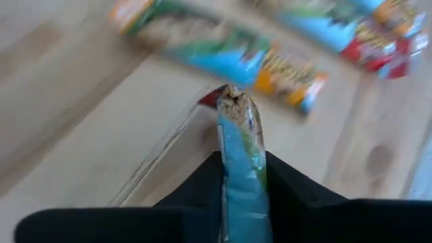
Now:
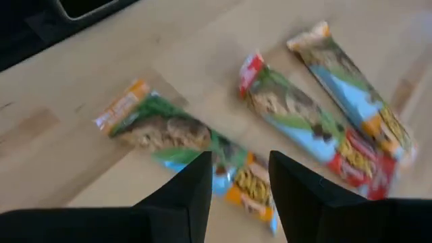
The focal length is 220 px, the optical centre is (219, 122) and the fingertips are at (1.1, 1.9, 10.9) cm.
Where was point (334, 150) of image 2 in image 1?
[351, 35]
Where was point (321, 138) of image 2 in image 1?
[337, 24]
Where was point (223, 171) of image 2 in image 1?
[250, 56]
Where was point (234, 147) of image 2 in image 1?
[257, 35]
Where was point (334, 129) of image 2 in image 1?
[350, 14]
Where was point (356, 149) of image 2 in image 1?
[373, 32]
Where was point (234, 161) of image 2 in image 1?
[259, 47]
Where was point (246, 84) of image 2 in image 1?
out of view
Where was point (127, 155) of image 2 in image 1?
[146, 59]
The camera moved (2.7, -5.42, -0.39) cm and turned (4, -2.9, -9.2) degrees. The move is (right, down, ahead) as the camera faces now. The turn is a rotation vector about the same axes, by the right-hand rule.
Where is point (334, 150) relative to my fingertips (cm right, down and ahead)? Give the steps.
Match in image 1: (351, 35)
Lens distortion: small
With the camera's turn undone = (351, 35) rotated by (-4, 2.9, 9.2) degrees = (375, 73)
Parallax in y = 73 - 150 = -77 px
Pixels from centre = 73 - 122 = -49 px
Depth = (focal length * move down - pixels from centre * move ahead) / parallax = (220 * (-5.42) - (-49) * (-0.39)) / (-77) = (-1192.4 - 19.11) / (-77) = -1211.51 / (-77) = 15.7 cm
Right of the camera = (x - centre x) * depth / focal length = (334 - 219) * 15.7 / 220 = 8.2 cm
Down from the camera = (y - centre y) * depth / focal length = (150 - 122) * 15.7 / 220 = 2.0 cm
Offset = (right, down, depth) - fingertips = (8.2, 2.0, 15.7) - (1.1, 1.9, 10.9) = (7.1, 0.1, 4.8) cm
Is that point where the fingertips would close? no
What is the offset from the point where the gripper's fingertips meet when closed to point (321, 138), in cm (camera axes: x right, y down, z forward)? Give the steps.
Match in image 1: (337, 24)
Lens distortion: small
With the camera's turn undone = (337, 24) rotated by (-4, 2.9, 9.2) degrees = (362, 60)
Parallax in y = 60 - 138 = -78 px
Pixels from centre = 60 - 122 = -62 px
Depth = (focal length * move down - pixels from centre * move ahead) / parallax = (220 * (-5.42) - (-62) * (-0.39)) / (-78) = (-1192.4 - 24.18) / (-78) = -1216.58 / (-78) = 15.6 cm
Right of the camera = (x - centre x) * depth / focal length = (321 - 219) * 15.6 / 220 = 7.2 cm
Down from the camera = (y - centre y) * depth / focal length = (138 - 122) * 15.6 / 220 = 1.1 cm
Offset = (right, down, depth) - fingertips = (7.2, 1.1, 15.6) - (1.1, 1.9, 10.9) = (6.1, -0.8, 4.7) cm
Is that point where the fingertips would close? no
